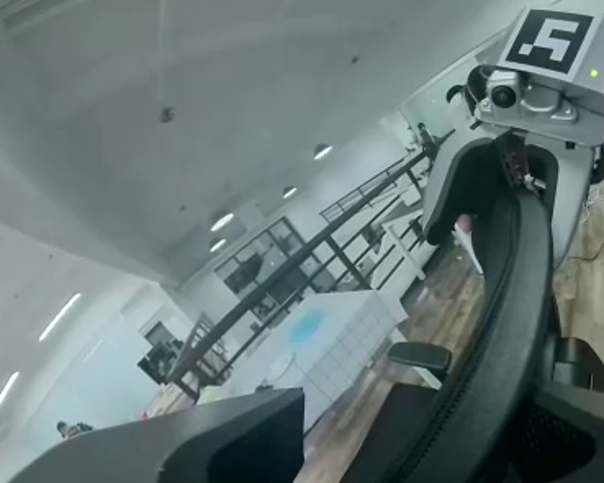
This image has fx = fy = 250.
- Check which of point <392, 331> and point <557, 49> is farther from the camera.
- point <392, 331>
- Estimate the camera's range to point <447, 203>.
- 16.2 centimeters
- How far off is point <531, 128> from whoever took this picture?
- 12.2 centimeters
